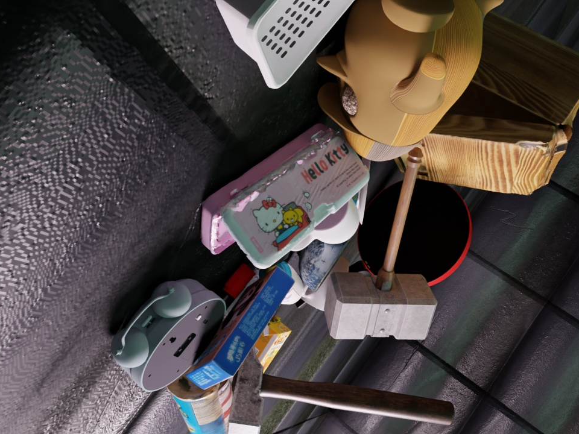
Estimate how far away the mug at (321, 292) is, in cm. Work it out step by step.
Opposite edges: (343, 256), (312, 306)
Actual size ~ 10.1 cm
Size in pixels = sqrt((343 - 312)**2 + (306 - 256)**2) = 59 px
Focal length ~ 550 px
Depth = focal length * actual size / size in pixels = 550 * 10.1 / 59 = 94.2 cm
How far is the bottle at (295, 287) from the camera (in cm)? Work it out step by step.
Opposite edges: (283, 261), (289, 305)
Actual size ~ 6.2 cm
Size in pixels = sqrt((289 - 283)**2 + (305 - 261)**2) = 44 px
Depth = focal length * actual size / size in pixels = 550 * 6.2 / 44 = 77.5 cm
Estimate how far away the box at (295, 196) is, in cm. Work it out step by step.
Opposite edges: (212, 252), (350, 146)
Actual size ~ 18.9 cm
Size in pixels = sqrt((350 - 212)**2 + (252 - 146)**2) = 174 px
Depth = focal length * actual size / size in pixels = 550 * 18.9 / 174 = 59.7 cm
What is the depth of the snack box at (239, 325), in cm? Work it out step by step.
Opposite edges: (286, 263), (200, 388)
Actual size ~ 18.6 cm
Size in pixels = sqrt((286 - 200)**2 + (388 - 263)**2) = 152 px
Depth = focal length * actual size / size in pixels = 550 * 18.6 / 152 = 67.3 cm
